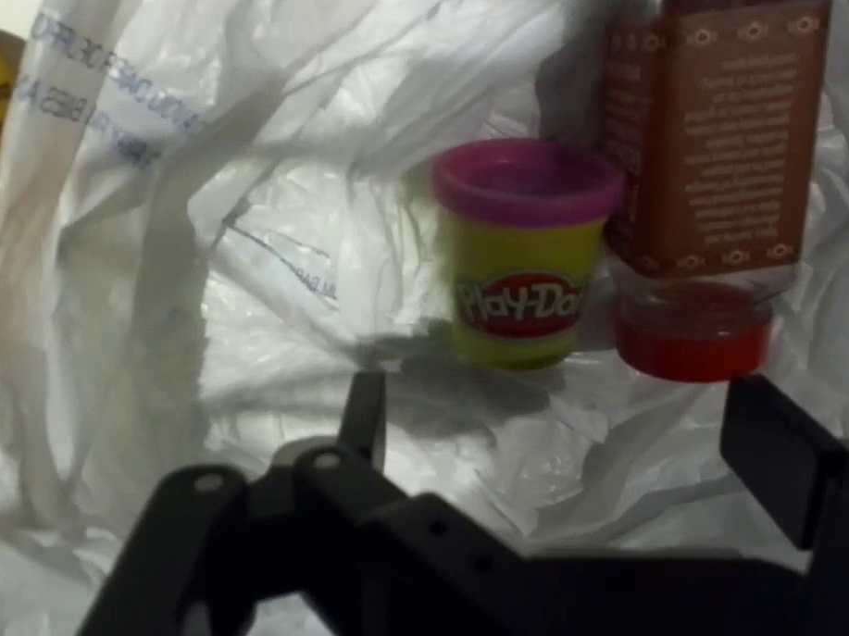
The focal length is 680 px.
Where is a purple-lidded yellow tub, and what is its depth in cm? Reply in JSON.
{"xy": [520, 257], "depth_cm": 17.2}
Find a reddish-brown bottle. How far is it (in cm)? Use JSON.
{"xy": [716, 144], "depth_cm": 16.4}
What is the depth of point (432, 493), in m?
0.101
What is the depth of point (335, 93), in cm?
19.0
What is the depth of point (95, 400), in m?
0.170
